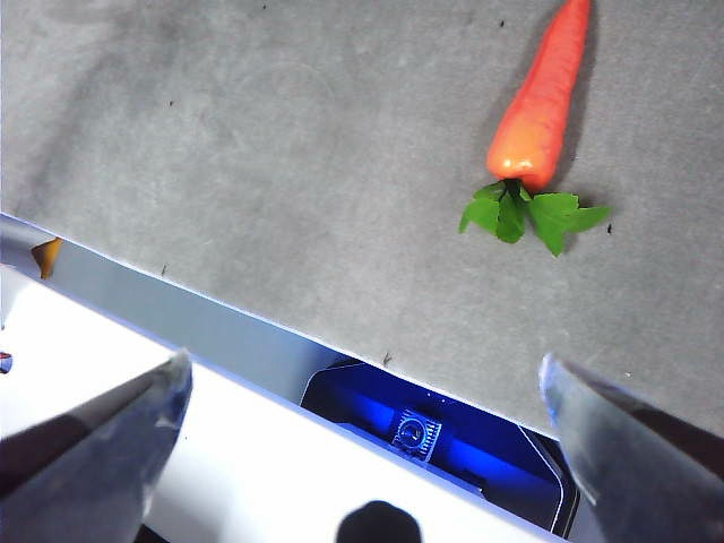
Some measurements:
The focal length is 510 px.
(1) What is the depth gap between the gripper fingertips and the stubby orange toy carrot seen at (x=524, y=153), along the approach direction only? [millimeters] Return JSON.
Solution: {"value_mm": 189}
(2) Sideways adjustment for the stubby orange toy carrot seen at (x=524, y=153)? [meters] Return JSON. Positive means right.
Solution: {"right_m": 0.090}
